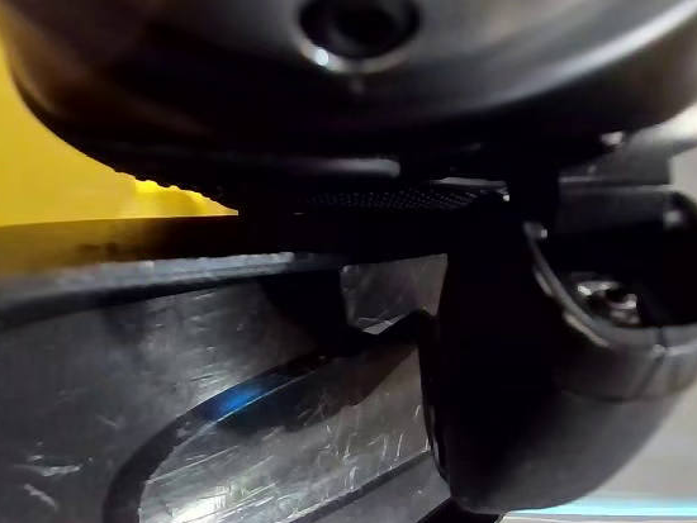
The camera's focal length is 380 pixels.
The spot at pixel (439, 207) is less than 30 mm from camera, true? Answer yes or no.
No

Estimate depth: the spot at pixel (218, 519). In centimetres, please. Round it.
It's roughly 9 cm from the lens.

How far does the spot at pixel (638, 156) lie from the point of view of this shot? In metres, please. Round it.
0.05 m, roughly.

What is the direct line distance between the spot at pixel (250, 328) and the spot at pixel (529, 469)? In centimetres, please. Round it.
They're about 6 cm apart.

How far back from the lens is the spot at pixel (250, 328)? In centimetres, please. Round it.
That's 7 cm.

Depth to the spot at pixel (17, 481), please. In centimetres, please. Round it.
Roughly 6 cm.

